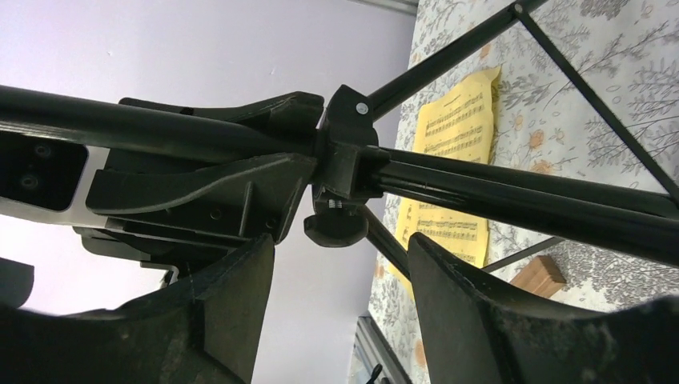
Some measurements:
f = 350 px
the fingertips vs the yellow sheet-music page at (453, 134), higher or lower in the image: lower
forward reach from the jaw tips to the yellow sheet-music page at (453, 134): 0.32 metres
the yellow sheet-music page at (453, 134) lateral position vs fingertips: 0.16 metres to the right
